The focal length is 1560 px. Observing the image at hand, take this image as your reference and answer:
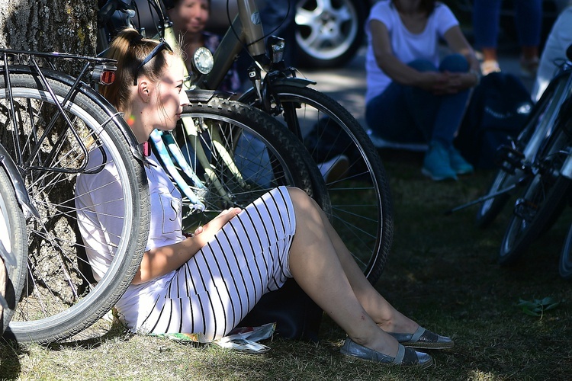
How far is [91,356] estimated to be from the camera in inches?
199

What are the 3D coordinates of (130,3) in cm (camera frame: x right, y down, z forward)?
(-63, -75, 628)

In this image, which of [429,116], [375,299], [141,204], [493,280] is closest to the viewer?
[141,204]

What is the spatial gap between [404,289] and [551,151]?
100 cm

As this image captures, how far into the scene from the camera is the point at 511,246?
7.59 metres

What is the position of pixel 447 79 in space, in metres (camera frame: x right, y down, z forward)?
(1.06, -0.73, 10.25)

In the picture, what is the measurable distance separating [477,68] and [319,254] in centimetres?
556

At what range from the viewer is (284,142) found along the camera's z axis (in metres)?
5.80

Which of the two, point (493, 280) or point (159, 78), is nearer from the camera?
point (159, 78)

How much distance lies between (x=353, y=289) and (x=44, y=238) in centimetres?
110

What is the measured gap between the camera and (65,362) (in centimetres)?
491

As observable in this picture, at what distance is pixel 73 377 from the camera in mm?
4766

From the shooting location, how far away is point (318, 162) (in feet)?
28.9

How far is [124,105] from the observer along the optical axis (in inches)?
208

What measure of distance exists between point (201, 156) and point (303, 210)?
4.15ft

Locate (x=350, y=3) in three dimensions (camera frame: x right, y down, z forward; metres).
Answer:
(0.66, -1.93, 16.05)

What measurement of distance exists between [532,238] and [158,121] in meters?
2.37

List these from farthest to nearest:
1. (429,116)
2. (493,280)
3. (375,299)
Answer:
(429,116) → (493,280) → (375,299)

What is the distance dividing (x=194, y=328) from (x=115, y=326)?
0.44 metres

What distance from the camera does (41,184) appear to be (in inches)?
207

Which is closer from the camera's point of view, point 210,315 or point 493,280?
point 210,315

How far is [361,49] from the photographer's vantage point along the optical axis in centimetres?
1878
